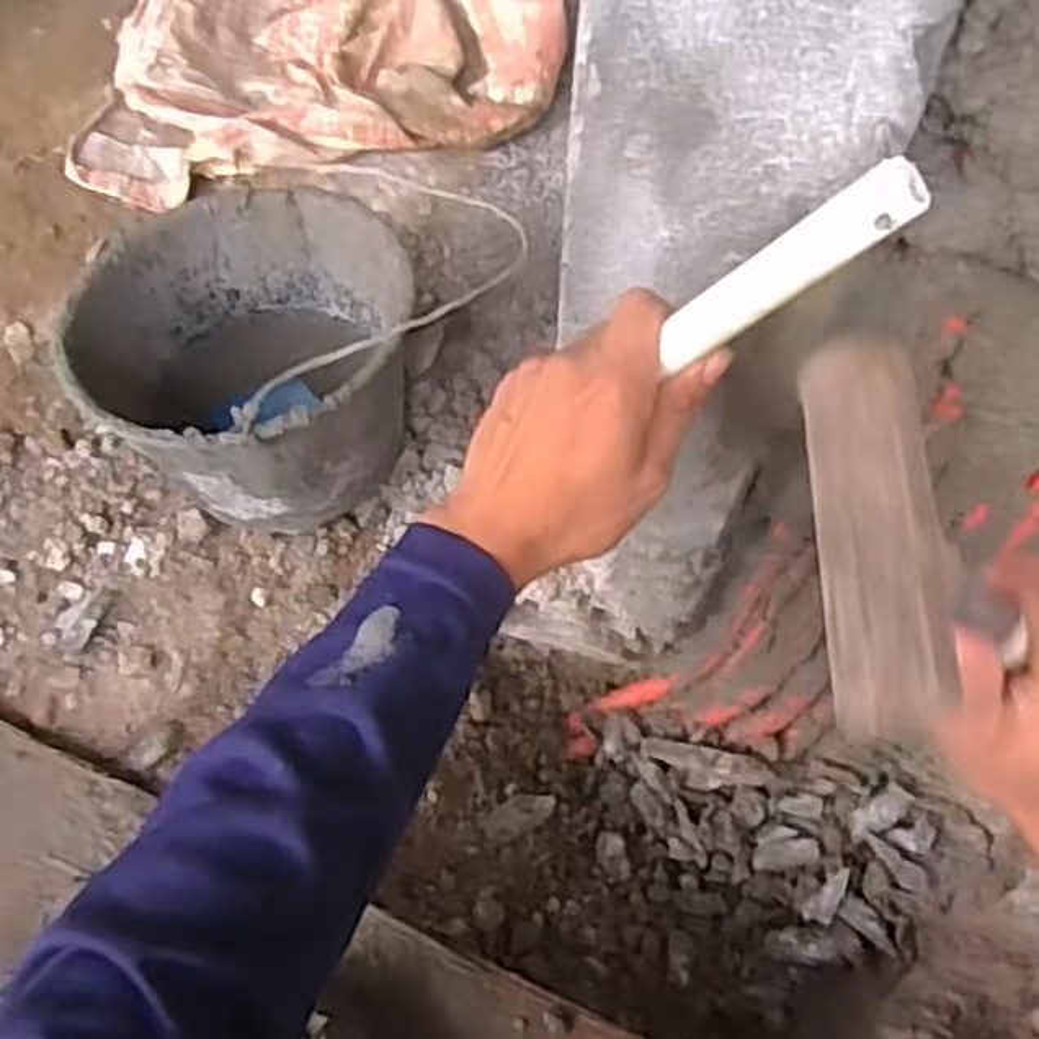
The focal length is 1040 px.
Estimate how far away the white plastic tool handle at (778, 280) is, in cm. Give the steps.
Edges: (659, 350), (922, 175)
True size ~ 11.5 cm
Apparent size = sqrt((922 - 659)**2 + (350 - 175)**2) = 316 px
Depth = focal length * true size / apparent size = 1040 * 11.5 / 316 = 37.8 cm
